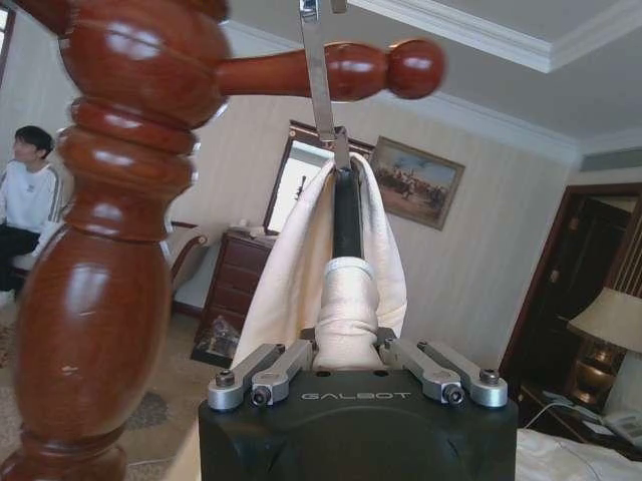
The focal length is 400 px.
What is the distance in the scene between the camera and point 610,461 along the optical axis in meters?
1.590

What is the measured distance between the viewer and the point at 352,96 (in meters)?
0.203

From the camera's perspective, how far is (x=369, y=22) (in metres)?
2.482

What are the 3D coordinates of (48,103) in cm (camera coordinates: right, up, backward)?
(-224.4, 116.6, -319.9)

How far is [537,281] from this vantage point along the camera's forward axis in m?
3.471

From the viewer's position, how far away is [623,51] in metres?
2.021

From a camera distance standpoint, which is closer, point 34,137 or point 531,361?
point 34,137

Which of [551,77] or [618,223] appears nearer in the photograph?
[551,77]

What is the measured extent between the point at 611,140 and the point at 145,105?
12.441 feet

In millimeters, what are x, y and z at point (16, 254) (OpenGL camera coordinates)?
(-2059, -53, -2628)

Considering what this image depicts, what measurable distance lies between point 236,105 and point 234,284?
1.479m

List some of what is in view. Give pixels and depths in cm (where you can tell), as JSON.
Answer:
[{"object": "dark-red turned wooden post", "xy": [100, 230], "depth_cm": 20.3}, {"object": "hanger", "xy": [346, 215]}]

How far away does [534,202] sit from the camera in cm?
350.2

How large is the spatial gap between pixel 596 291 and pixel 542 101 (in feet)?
5.433

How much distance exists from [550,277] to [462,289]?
29.21 inches

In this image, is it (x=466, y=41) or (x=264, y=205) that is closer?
(x=466, y=41)

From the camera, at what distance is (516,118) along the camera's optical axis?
132.55 inches

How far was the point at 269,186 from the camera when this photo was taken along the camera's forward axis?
3.378m
